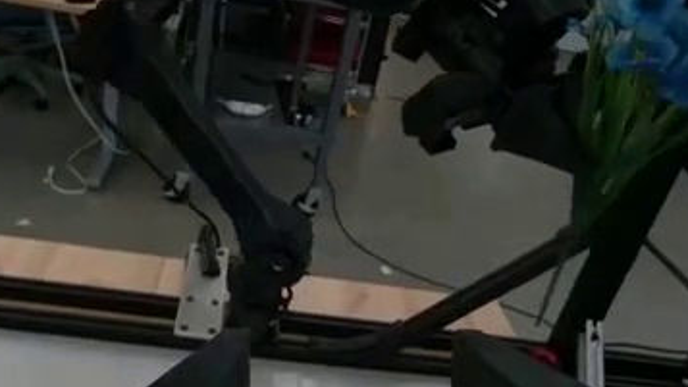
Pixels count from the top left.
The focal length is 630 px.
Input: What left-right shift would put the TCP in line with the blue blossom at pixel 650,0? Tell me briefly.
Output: Close to 19.2 cm right.
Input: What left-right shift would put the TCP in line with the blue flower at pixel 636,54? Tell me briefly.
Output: Close to 19.3 cm right.
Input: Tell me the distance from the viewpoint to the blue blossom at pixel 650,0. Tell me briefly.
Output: Around 35.9 cm.
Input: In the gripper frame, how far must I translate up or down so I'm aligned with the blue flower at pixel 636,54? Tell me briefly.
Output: Shift 4.1 cm up to line up.
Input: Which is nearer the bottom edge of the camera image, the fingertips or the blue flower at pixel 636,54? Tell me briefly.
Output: The fingertips are closer to the bottom edge than the blue flower at pixel 636,54.
